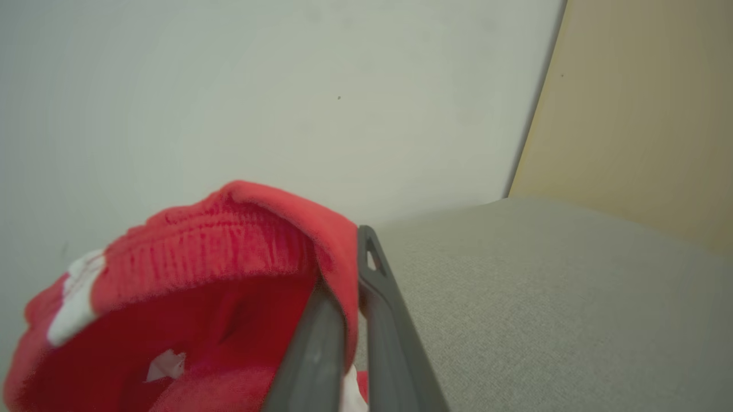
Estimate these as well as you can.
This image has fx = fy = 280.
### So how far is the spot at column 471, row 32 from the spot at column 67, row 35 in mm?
656

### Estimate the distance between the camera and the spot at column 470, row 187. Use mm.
819

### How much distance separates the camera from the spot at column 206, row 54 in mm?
325

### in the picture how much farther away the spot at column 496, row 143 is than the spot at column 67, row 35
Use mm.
575

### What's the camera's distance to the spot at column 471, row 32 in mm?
597

